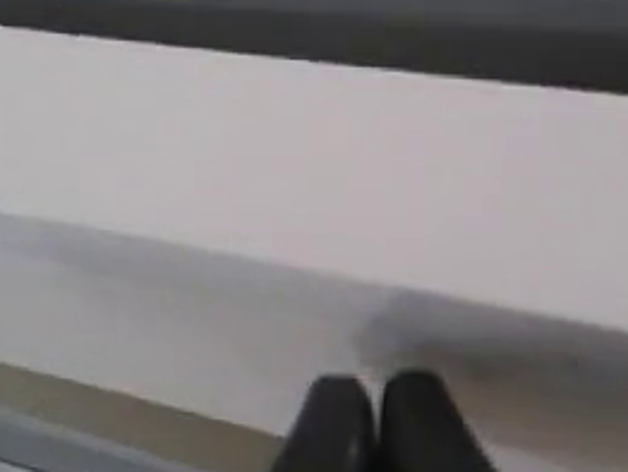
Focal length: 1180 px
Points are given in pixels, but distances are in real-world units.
Measure the straight-line distance from the spot at pixel (x=454, y=334) to the spot at pixel (x=545, y=279). -> Approx. 1.2 cm.
At what distance from the camera does the spot at pixel (x=554, y=276) appear? -> Approx. 10.3 cm.
From the camera, how far is the spot at pixel (x=506, y=336)? -> Approx. 10.8 cm.
how far away is the spot at pixel (x=317, y=418) from the camera in this shot -> Approx. 10.5 cm.
depth of the spot at pixel (x=444, y=463) -> Approx. 9.7 cm.
